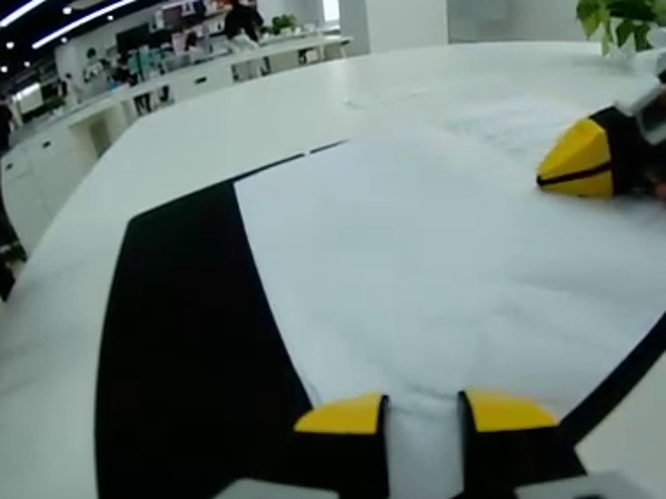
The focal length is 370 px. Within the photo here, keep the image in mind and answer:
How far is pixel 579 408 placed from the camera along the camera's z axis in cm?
10.0

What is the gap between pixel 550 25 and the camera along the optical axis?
7.047 feet

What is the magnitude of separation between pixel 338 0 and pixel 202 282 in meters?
3.284

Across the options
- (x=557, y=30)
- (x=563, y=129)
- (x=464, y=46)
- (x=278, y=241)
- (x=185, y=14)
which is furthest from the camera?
(x=185, y=14)

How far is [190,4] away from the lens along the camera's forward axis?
390.2 centimetres

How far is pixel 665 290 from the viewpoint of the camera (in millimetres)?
117

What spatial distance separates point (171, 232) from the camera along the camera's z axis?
27.5 centimetres

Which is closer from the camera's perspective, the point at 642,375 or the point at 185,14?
the point at 642,375

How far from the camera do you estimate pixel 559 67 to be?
1.952 feet

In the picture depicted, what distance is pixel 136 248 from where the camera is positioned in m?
0.269

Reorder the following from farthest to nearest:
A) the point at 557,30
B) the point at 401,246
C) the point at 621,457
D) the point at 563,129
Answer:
the point at 557,30 → the point at 563,129 → the point at 401,246 → the point at 621,457

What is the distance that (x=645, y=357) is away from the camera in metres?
0.104

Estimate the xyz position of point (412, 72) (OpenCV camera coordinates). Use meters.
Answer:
(0.138, -0.338, 0.639)

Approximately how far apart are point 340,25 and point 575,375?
10.987 feet

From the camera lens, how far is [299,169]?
314 millimetres

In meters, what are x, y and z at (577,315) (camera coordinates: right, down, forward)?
(0.100, 0.030, 0.128)

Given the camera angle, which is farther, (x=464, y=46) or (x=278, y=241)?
(x=464, y=46)

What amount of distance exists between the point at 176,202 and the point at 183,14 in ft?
16.625

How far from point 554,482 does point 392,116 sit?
1.326ft

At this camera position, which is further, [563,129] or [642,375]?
[563,129]

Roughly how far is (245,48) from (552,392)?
3362 mm

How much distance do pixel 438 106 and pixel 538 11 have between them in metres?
2.899

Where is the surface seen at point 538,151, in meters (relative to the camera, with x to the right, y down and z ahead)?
(0.157, -0.076, 0.248)
